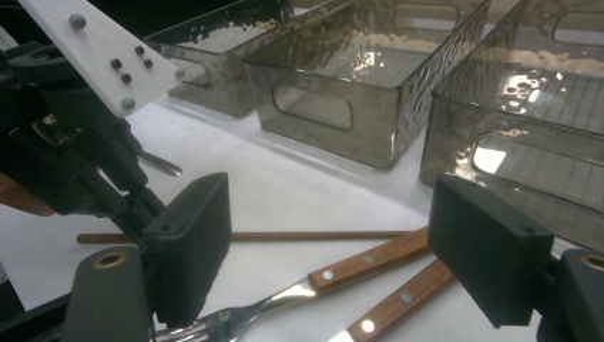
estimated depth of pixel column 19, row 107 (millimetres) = 144
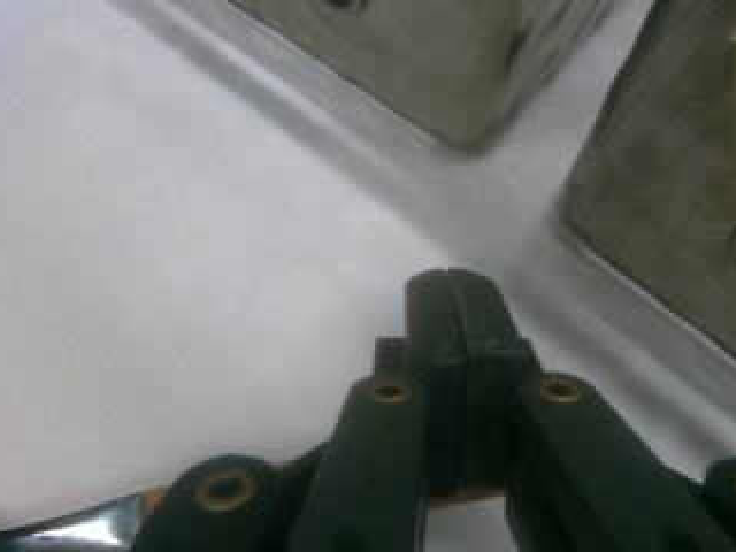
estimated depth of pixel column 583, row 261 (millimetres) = 125
